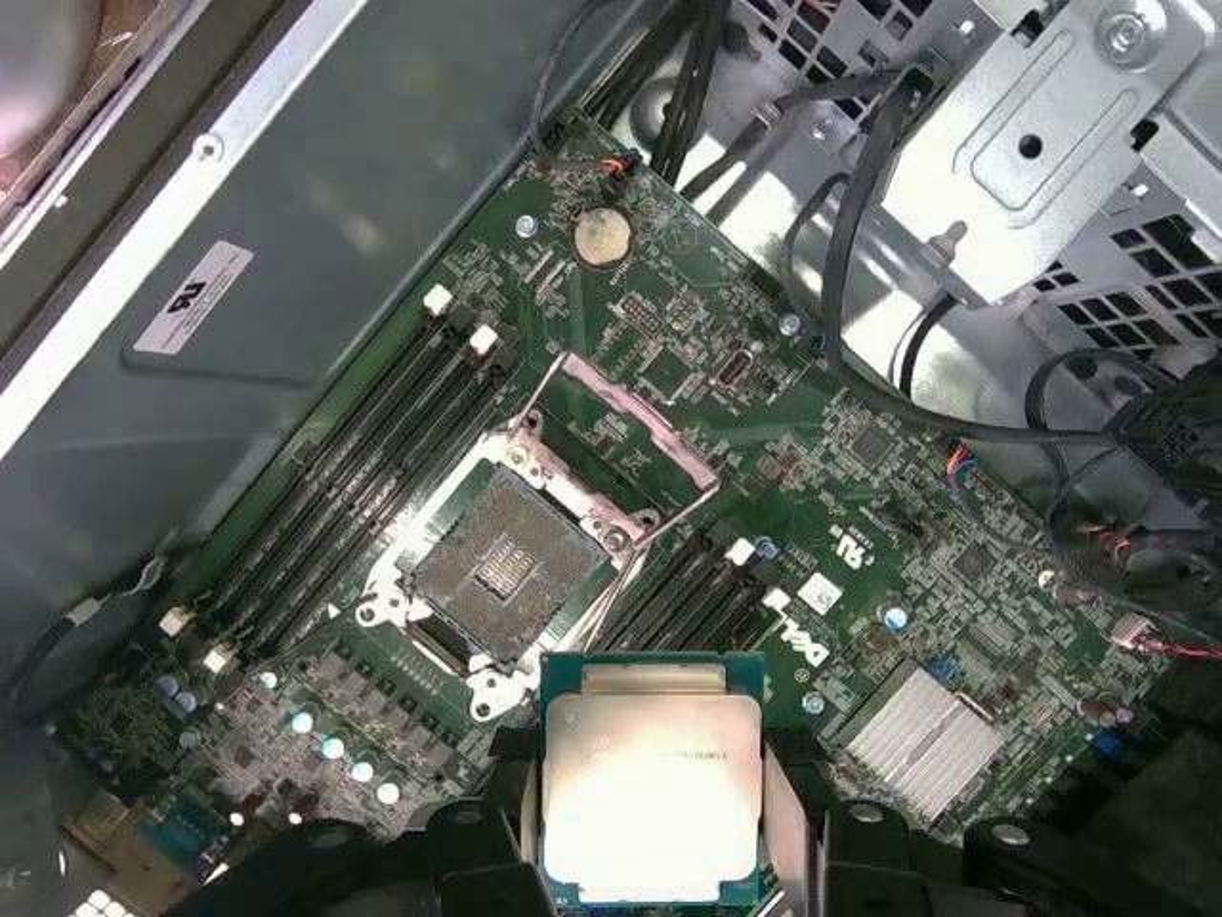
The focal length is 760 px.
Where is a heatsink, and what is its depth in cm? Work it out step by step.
Location: (925, 736)
Opposite edges: (886, 786), (967, 700)
Size in pixels = sqrt((967 - 886)^2 + (786 - 700)^2) = 118 px
Physical size ≈ 4.4 cm
Distance from the camera = focal length * physical size / size in pixels = 760 * 4.4 / 118 = 28.3 cm
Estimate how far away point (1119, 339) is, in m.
0.267
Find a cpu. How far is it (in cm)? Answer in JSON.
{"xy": [652, 782], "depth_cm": 14.4}
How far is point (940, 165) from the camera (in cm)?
19.0
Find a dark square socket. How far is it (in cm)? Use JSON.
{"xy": [497, 562], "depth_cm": 27.9}
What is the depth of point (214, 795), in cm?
28.8
